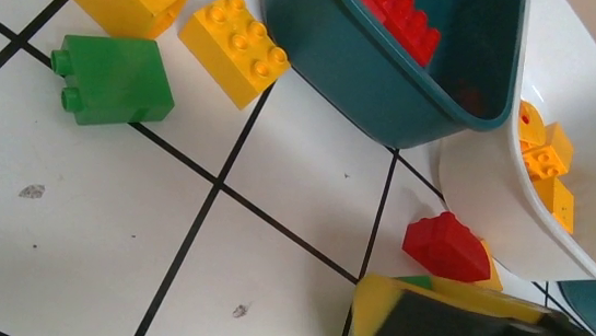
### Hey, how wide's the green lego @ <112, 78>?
about 0.041 m

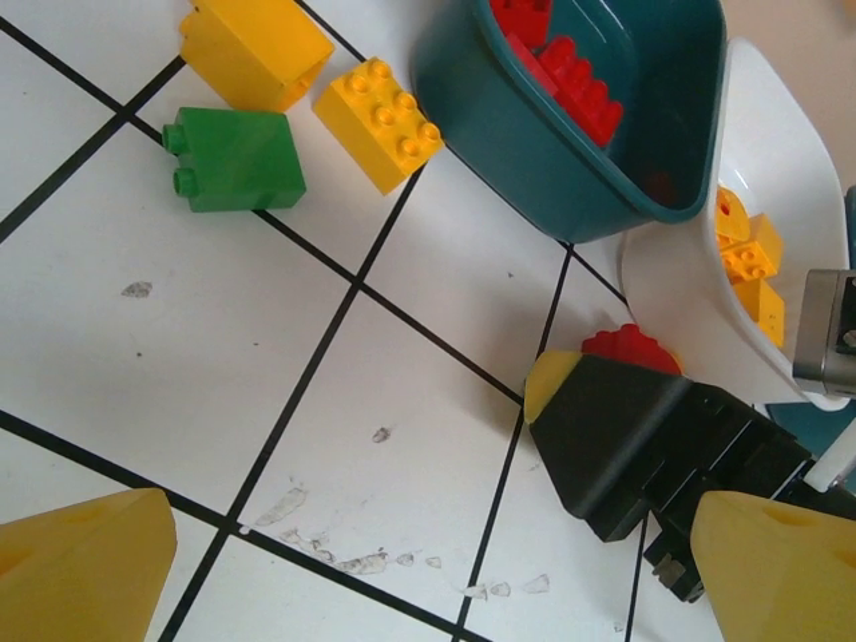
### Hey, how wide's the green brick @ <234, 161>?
about 0.041 m

